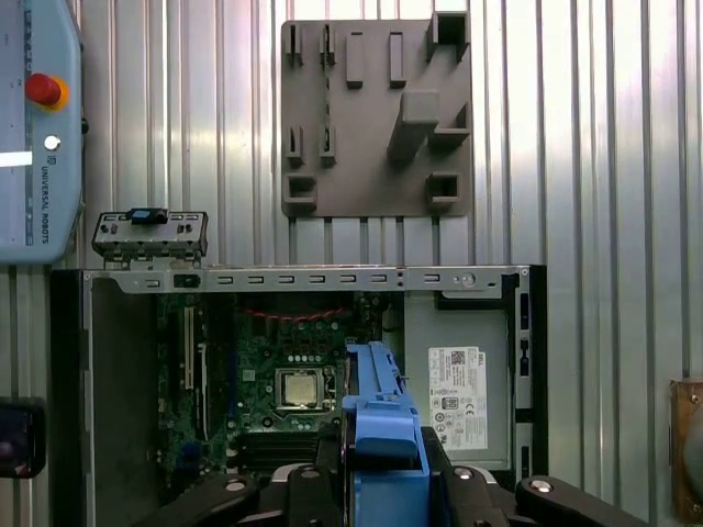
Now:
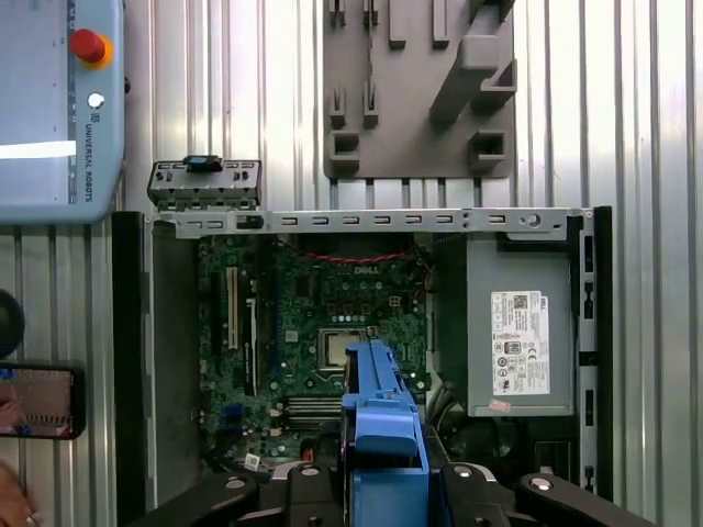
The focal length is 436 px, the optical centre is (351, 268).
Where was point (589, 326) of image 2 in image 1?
[524, 383]
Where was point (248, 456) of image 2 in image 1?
hidden
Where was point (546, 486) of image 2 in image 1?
on the gripper
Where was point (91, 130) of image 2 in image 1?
[48, 172]
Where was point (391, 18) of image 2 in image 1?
[348, 58]
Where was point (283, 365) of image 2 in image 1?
[240, 404]
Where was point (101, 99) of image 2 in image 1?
[57, 141]
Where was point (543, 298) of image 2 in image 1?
[480, 353]
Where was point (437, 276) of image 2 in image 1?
[393, 316]
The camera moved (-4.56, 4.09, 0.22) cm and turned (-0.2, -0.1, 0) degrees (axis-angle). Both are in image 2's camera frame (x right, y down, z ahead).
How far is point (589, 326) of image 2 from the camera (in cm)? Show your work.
Same point in image 1: (524, 383)
Lens distortion: small
Corrected for the turn = (524, 383) rotated by (0.2, 0.1, 0) degrees = (525, 381)
Disparity in x = 525 - 589 = -64 px
Pixels from centre = 525 - 351 = 174 px
Depth = (focal length * move right - pixels from centre * move ahead) / disparity = (436 * (-4.56) - 174 * 0.22) / (-64) = (-1988.16 - 38.28) / (-64) = -2026.44 / (-64) = 31.7 cm
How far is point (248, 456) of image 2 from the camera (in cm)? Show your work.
Same point in image 1: hidden, so can't triangulate
Depth ≈ 39.3 cm
